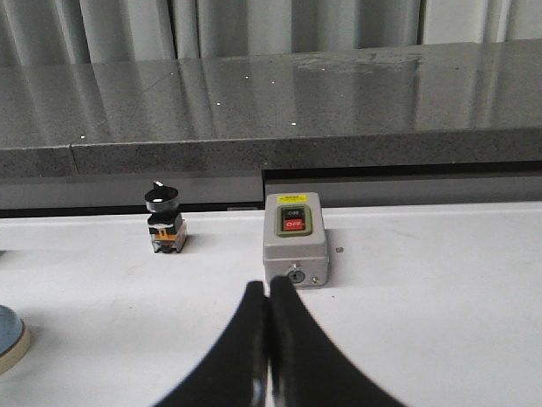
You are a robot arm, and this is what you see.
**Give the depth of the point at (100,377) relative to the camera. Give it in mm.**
314mm.

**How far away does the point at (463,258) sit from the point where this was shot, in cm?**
40cm.

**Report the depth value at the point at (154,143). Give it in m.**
0.48m.

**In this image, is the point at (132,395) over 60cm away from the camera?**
Nope.

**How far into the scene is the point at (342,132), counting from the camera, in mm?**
469mm.

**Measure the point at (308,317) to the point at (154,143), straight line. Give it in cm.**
43cm.

